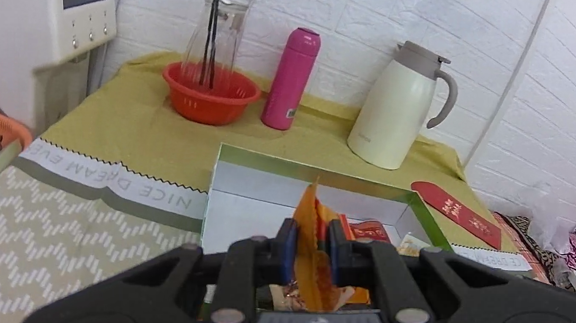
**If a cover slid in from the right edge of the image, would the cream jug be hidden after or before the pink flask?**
Before

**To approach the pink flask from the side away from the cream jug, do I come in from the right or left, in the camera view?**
Left

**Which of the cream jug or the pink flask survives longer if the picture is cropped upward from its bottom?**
The pink flask

